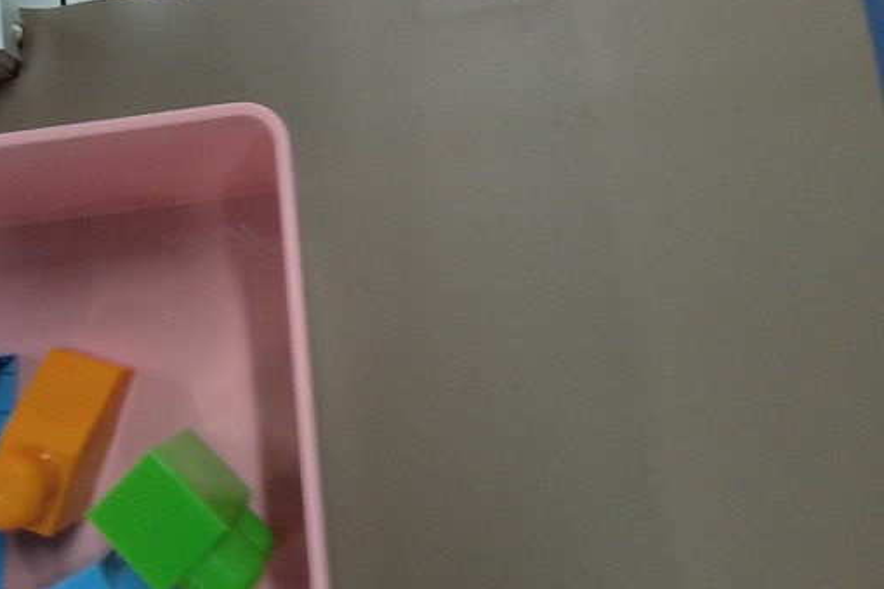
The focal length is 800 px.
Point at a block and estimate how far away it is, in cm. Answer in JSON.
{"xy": [37, 482], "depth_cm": 29.0}
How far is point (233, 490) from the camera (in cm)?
30.8
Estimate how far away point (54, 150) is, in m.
0.260
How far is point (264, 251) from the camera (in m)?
0.335
